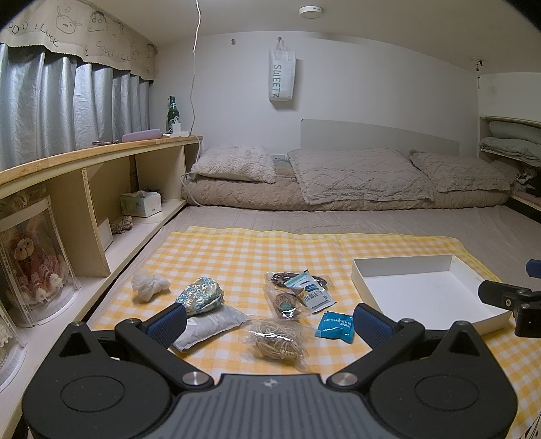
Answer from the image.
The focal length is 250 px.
camera range to the spot at pixel (354, 193) (inches) ... 42.6
proximity winner the spot at pixel (409, 308) vs the spot at pixel (378, 200) ... spot at pixel (409, 308)
the spot at pixel (300, 169) depth estimate (inches) ... 45.8
